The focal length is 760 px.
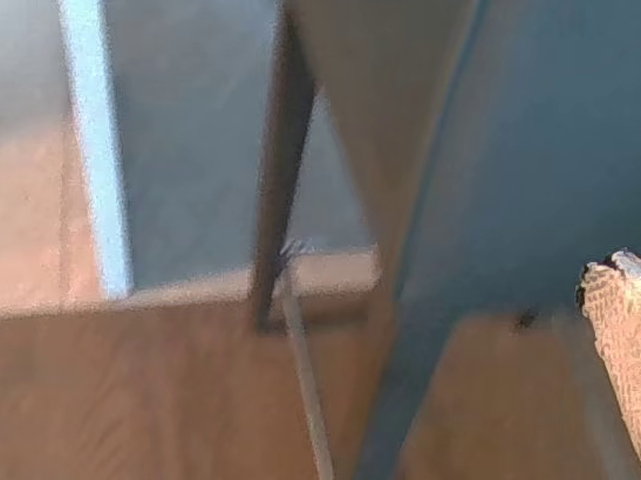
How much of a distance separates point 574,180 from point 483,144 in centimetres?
5.3

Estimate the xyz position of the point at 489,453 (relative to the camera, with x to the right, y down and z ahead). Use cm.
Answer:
(21.2, 27.4, 98.3)

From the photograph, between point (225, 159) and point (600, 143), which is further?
point (225, 159)

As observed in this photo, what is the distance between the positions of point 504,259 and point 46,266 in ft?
2.867

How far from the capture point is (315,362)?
1051 millimetres

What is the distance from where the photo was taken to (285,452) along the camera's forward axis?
0.947 meters

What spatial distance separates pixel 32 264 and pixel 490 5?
0.958 m

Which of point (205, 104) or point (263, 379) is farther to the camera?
point (205, 104)

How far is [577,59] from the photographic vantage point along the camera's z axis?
316 millimetres

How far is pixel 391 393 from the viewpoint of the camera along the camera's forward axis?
477 mm

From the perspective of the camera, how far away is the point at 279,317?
1093 mm

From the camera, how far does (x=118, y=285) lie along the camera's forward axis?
3.492 feet

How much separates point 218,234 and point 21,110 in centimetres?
48.4

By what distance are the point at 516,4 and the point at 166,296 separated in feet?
2.863

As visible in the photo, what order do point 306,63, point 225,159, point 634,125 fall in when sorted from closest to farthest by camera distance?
point 634,125, point 306,63, point 225,159

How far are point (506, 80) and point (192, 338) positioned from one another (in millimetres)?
803

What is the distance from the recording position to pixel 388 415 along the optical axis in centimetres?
49.6

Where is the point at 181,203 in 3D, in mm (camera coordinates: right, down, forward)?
(-232, -60, 1250)

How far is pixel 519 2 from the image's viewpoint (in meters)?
0.297

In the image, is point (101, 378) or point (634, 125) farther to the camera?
point (101, 378)

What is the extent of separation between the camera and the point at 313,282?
3.807 ft

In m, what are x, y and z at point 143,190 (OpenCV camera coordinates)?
(-0.298, -0.083, 1.265)

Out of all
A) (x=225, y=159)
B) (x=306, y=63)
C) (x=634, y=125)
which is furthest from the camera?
(x=225, y=159)
